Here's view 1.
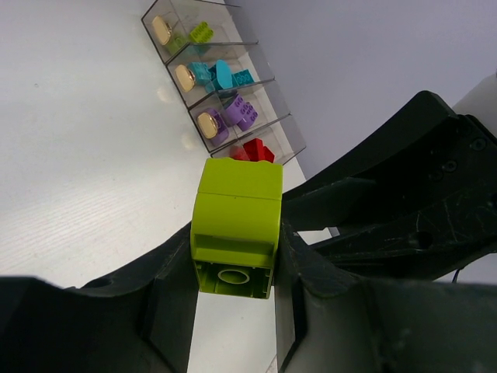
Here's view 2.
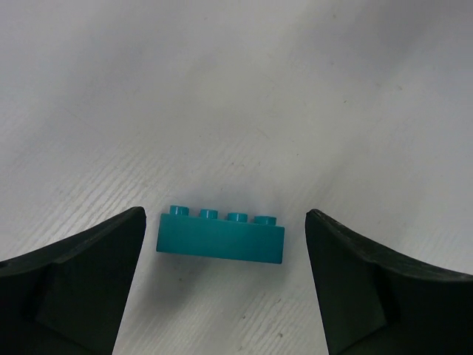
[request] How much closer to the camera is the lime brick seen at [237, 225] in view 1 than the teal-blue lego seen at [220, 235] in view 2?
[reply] 4.9 cm
